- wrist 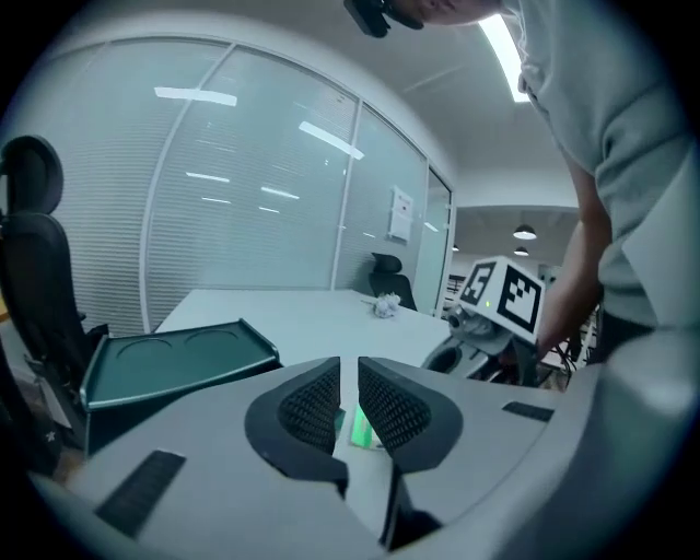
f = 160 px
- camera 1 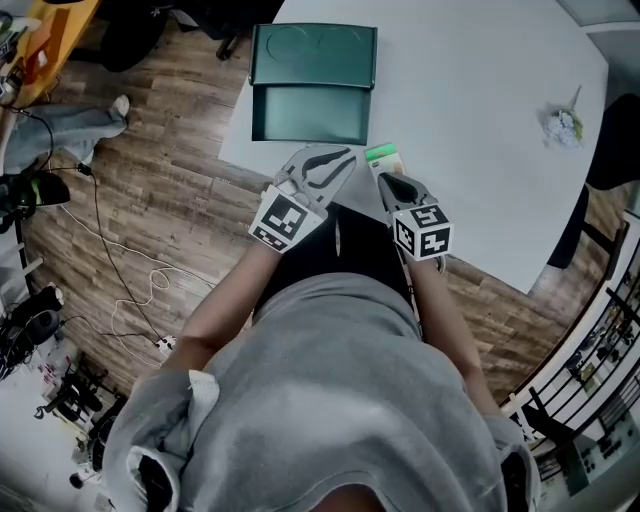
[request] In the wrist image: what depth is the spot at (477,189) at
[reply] 8 ft or so.
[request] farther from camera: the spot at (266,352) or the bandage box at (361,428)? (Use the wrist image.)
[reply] The more distant is the spot at (266,352).
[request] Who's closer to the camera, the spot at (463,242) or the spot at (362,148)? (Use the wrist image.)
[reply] The spot at (362,148) is nearer the lens.
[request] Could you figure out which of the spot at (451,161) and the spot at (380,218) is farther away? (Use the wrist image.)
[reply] My answer is the spot at (451,161).
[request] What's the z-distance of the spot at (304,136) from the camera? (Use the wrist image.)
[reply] 3 ft or so.
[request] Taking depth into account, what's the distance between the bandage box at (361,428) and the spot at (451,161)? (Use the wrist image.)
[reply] Somewhere around 13 ft.
